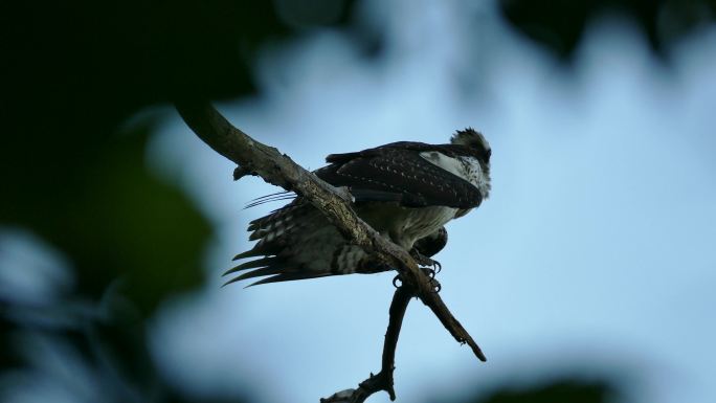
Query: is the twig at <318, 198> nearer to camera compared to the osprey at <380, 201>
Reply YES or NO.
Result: YES
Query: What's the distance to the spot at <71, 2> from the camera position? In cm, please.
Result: That's 69.9 cm.
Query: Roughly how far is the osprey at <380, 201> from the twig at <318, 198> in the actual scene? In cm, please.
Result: The distance is about 34.3 cm.
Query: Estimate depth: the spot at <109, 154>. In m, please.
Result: Depth: 0.703 m.
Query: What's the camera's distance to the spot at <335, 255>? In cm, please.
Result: Close to 175.7 cm.
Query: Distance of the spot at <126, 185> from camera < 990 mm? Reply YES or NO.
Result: YES
